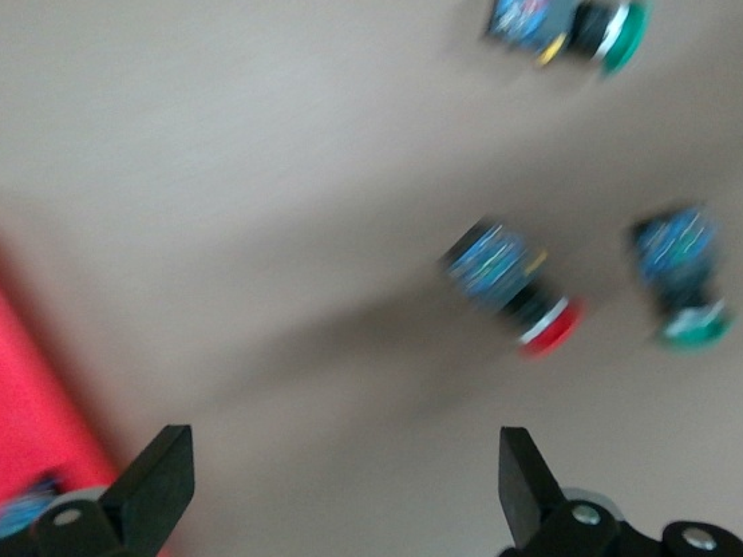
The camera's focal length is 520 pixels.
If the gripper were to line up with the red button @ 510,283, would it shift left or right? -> right
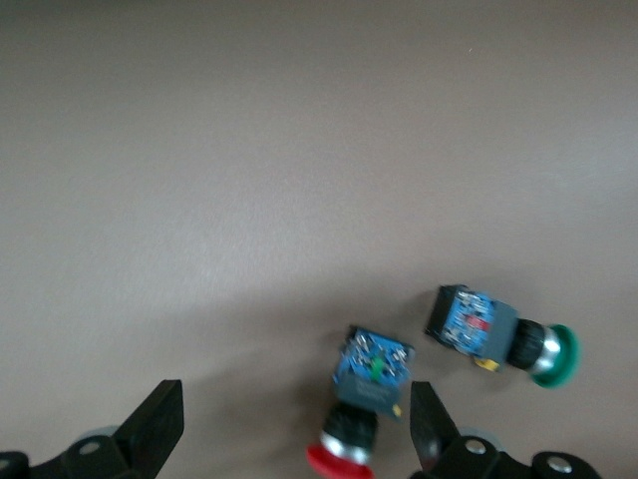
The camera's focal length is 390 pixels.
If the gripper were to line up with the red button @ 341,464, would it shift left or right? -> right
